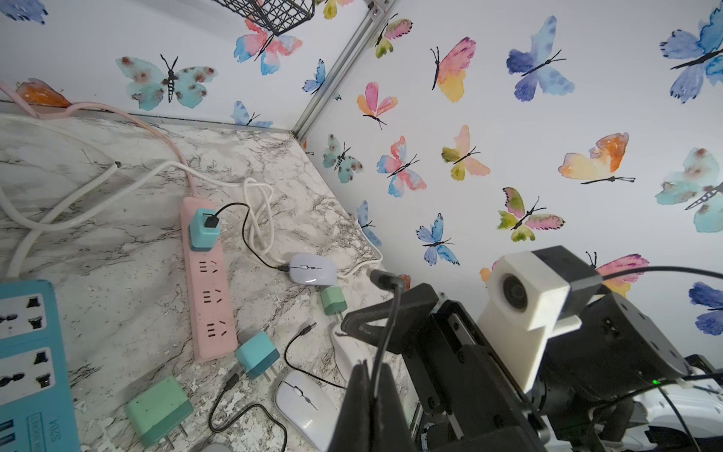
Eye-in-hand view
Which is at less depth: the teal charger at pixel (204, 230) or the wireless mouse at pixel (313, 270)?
teal charger

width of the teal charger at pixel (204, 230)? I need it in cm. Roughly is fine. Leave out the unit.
4

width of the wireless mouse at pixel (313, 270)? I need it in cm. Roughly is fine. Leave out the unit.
6

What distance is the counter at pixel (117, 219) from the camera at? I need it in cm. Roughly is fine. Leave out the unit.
34

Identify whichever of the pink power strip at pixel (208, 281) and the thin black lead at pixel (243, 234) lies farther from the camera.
thin black lead

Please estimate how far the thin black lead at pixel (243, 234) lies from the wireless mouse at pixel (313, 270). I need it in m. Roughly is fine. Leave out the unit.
0.14

